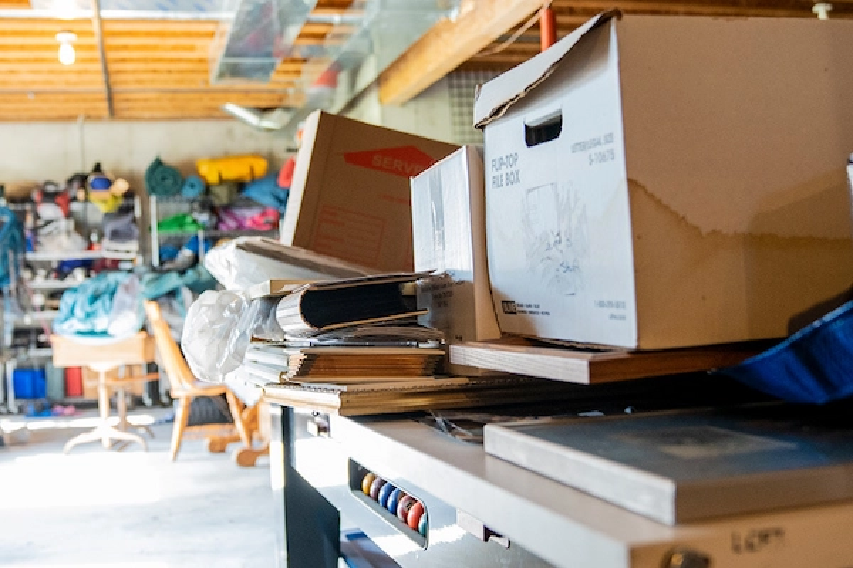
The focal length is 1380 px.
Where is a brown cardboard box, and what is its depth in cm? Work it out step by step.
Position in the image: (356, 190)
Edges: (343, 259), (370, 125)
Apparent size = sqrt((370 - 343)**2 + (259 - 125)**2) = 137 px
Physical size ~ 24.9 cm
Depth = focal length * physical size / apparent size = 1380 * 24.9 / 137 = 250.8 cm
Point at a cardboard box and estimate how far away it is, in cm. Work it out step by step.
Position in the image: (454, 249)
Edges: (448, 158), (462, 374)
Apparent size = sqrt((462 - 448)**2 + (374 - 158)**2) = 216 px
Physical size ~ 28.4 cm
Depth = focal length * physical size / apparent size = 1380 * 28.4 / 216 = 181.4 cm
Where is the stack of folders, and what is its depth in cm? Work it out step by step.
Position in the image: (347, 334)
Edges: (250, 345), (440, 331)
Apparent size = sqrt((440 - 250)**2 + (345 - 331)**2) = 191 px
Physical size ~ 25.6 cm
Depth = focal length * physical size / apparent size = 1380 * 25.6 / 191 = 185.0 cm
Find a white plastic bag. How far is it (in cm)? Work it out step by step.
Position in the image: (216, 334)
Edges: (205, 379), (228, 291)
Apparent size = sqrt((228 - 205)**2 + (379 - 291)**2) = 91 px
Physical size ~ 16.6 cm
Depth = focal length * physical size / apparent size = 1380 * 16.6 / 91 = 251.7 cm
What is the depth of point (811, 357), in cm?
134.3
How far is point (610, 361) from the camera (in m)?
1.411
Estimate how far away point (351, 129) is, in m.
2.525
